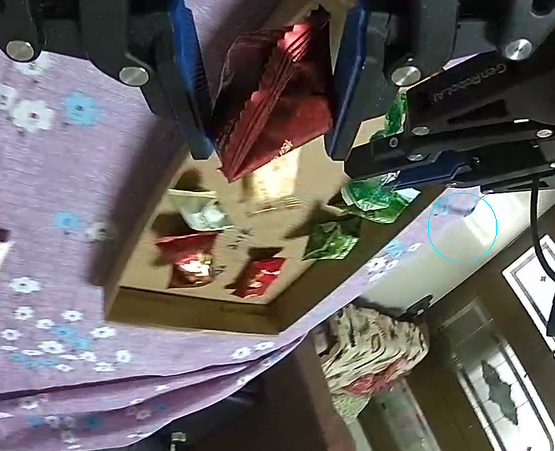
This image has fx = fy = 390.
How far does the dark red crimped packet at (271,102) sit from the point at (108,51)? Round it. 4 centimeters.
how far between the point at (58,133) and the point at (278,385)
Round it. 144 centimeters.
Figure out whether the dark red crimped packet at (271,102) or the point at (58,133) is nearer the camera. The dark red crimped packet at (271,102).
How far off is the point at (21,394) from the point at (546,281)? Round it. 323 centimeters.
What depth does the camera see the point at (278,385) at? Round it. 146 centimeters.
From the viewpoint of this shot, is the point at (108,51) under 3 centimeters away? No.
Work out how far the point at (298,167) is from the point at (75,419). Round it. 51 centimeters.
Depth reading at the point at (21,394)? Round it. 39 centimeters.
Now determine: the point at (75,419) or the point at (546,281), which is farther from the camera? The point at (546,281).
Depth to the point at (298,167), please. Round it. 27 centimeters.
